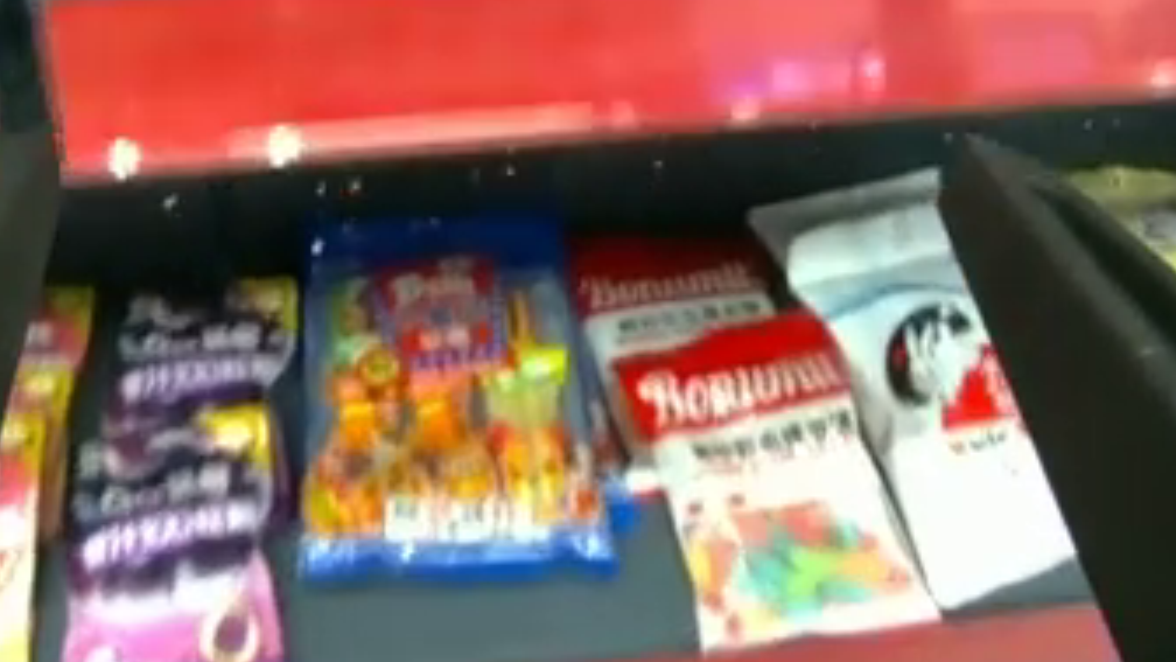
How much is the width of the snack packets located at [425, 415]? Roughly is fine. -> 0.16 metres
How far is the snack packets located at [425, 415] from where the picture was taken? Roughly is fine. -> 0.62 metres
